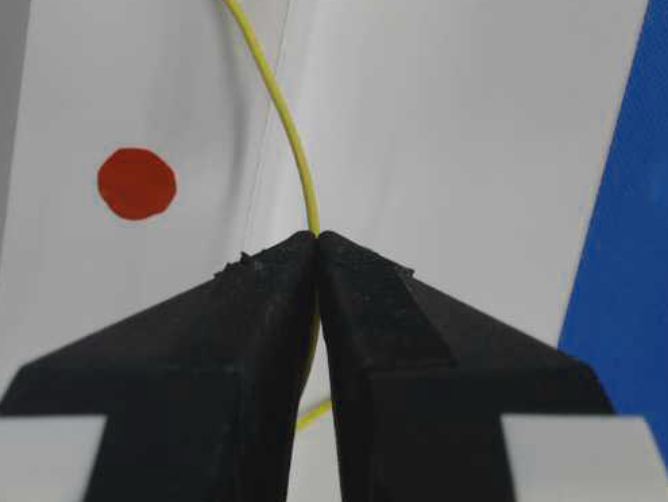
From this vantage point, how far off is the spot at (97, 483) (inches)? 2.5 inches
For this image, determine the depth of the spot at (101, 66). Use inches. 7.2 inches
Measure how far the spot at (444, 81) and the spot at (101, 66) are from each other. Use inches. 3.2 inches
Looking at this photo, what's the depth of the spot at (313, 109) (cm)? 20.4 centimetres
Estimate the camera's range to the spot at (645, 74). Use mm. 218 millimetres
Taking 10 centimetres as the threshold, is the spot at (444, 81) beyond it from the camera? yes
